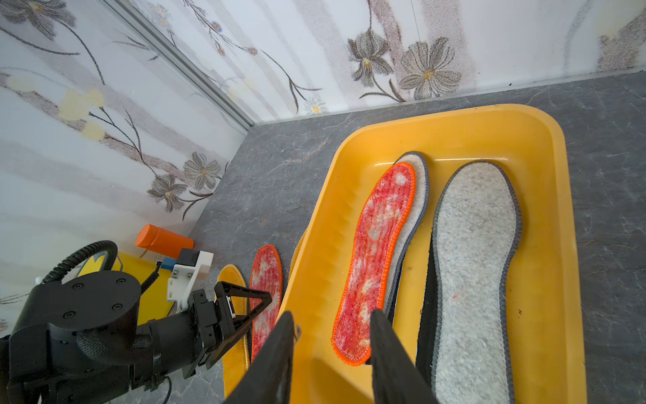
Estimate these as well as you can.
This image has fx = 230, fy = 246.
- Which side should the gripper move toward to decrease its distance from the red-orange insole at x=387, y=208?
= right
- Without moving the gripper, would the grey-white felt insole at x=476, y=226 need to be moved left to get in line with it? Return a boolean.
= True
